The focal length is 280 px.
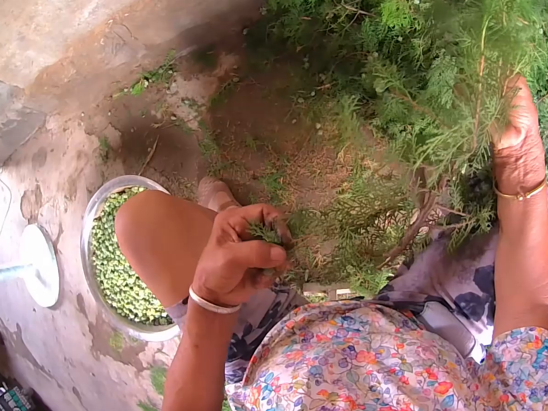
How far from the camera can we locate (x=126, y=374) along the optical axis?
86.8 centimetres

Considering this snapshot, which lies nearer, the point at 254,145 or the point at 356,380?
the point at 356,380

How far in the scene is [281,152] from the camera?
74.3cm

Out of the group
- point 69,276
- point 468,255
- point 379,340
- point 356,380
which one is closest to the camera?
point 356,380

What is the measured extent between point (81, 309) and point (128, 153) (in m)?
0.671

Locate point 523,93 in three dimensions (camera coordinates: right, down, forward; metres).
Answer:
(0.223, -0.103, 0.167)

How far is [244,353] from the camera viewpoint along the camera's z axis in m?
0.364

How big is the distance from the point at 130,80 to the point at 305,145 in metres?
0.676

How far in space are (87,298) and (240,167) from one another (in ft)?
2.697

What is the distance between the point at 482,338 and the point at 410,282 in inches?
5.78

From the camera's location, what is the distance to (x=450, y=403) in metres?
0.165

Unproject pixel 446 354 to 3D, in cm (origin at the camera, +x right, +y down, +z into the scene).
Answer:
(17.4, 15.7, 22.5)

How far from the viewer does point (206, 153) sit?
80.1 centimetres

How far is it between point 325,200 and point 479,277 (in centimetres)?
47.4

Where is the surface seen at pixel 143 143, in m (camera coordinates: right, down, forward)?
(-0.432, -0.199, 0.847)

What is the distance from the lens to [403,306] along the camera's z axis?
333mm

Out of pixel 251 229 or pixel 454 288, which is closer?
pixel 251 229

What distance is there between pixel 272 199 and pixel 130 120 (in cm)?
57.7

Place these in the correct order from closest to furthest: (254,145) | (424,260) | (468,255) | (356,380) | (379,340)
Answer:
(356,380), (379,340), (468,255), (424,260), (254,145)

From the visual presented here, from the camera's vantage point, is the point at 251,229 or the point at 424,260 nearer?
the point at 251,229

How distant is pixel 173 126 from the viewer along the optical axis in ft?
2.728

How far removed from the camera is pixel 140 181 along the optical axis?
2.306 ft

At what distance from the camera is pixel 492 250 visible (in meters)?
0.258
